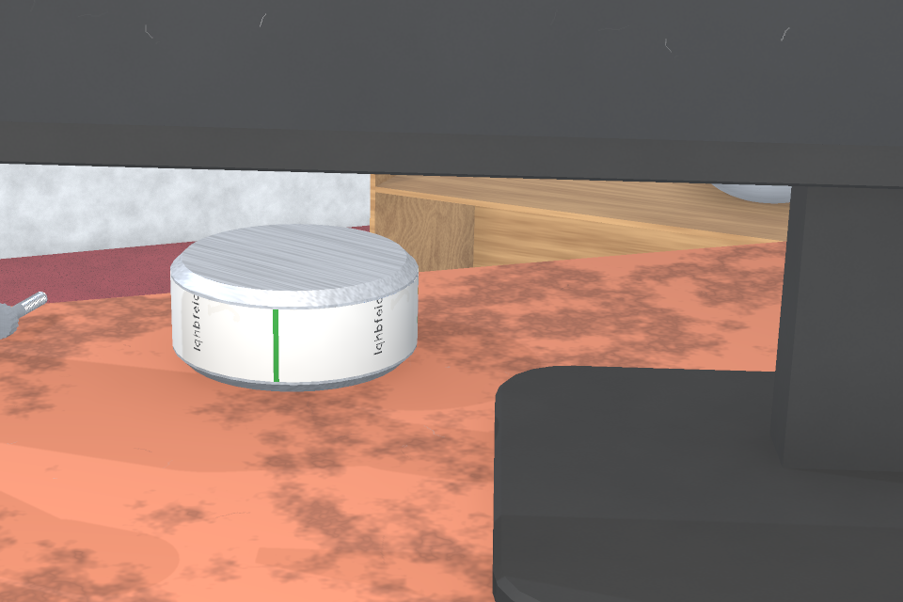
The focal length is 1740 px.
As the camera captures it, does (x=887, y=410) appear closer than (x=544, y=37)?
No

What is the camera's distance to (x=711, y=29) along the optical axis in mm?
449

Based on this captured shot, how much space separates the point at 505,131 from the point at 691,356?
0.593 ft

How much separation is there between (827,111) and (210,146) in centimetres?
16.3

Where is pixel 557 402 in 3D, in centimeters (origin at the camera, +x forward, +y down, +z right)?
(54.2, 3.2, 3.3)

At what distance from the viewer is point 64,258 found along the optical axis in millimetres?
3738

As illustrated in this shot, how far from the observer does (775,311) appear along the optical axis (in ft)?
2.165

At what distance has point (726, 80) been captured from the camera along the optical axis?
45.3 cm

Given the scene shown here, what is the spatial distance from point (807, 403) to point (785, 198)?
4.016 feet

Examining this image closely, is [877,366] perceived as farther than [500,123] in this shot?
Yes

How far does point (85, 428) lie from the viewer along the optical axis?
0.540 meters

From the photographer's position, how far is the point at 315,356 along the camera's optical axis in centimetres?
56.5

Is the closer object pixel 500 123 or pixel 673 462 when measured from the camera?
pixel 500 123

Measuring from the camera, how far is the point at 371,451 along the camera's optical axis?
52.8 centimetres

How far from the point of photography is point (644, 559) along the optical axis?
0.443m

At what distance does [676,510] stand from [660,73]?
0.117 meters

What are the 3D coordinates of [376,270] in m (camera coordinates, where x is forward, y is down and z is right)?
(0.583, -0.010, -0.025)

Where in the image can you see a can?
(294, 307)
